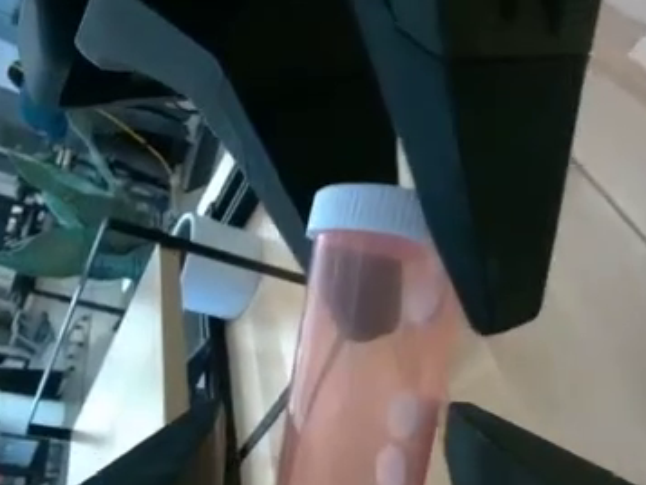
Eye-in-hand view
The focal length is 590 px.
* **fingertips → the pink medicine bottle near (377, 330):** 3 centimeters
